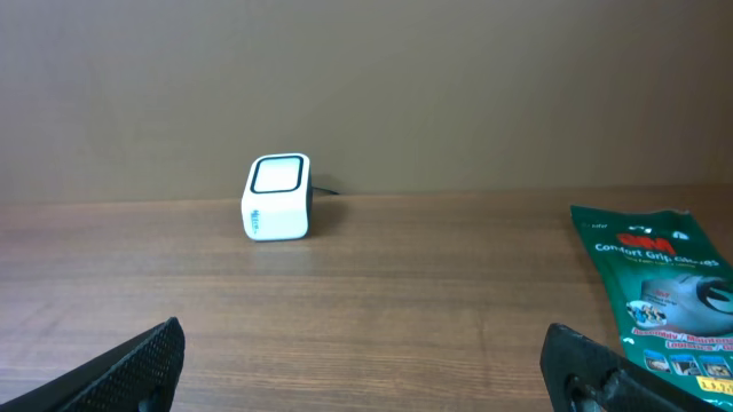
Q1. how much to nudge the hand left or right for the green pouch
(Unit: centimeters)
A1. right by 31.7

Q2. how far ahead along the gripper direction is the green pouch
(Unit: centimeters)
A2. 25.4

